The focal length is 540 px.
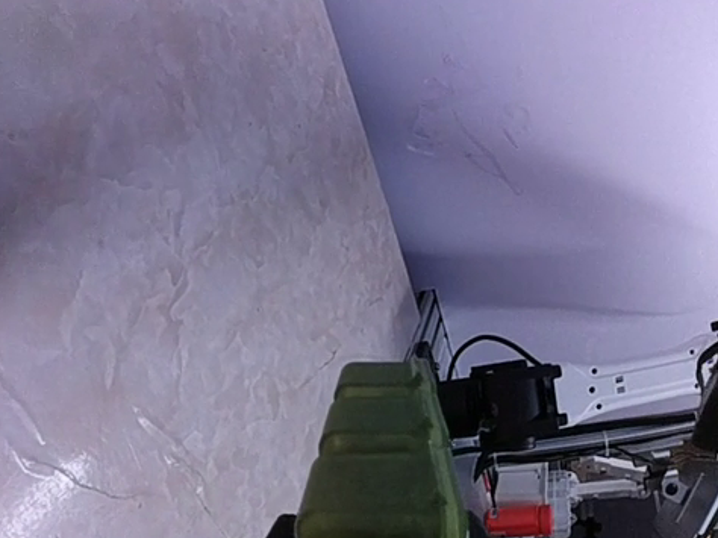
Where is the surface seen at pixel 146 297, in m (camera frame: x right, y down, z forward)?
(-0.100, 0.013, 0.238)

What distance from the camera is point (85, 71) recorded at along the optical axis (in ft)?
0.713

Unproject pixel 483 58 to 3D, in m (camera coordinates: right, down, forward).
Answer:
(0.147, -0.249, 0.588)

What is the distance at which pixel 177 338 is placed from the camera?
0.832ft

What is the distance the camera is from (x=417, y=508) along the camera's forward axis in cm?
6.9

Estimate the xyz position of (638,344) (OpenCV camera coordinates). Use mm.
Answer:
(402, 109, 695)

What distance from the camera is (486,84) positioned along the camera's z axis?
600mm

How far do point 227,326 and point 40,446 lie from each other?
0.139 metres

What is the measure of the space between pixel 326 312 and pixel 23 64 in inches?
11.26

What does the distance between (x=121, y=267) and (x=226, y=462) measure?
0.385ft

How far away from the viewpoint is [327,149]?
47.6 cm

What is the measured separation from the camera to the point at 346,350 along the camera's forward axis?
437 mm

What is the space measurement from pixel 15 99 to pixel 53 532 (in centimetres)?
16.9

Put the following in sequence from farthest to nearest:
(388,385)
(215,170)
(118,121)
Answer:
1. (215,170)
2. (118,121)
3. (388,385)

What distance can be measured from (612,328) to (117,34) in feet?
2.276

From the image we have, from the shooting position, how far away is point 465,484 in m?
0.715

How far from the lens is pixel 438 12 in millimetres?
576

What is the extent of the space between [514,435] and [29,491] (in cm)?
41.4

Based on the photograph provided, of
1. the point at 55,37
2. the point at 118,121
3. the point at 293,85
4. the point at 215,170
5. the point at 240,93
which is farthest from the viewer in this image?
the point at 293,85

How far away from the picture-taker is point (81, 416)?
7.42 inches

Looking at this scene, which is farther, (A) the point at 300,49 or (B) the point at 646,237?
(B) the point at 646,237

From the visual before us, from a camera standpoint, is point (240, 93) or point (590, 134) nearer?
point (240, 93)

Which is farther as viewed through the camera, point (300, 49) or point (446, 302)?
point (446, 302)
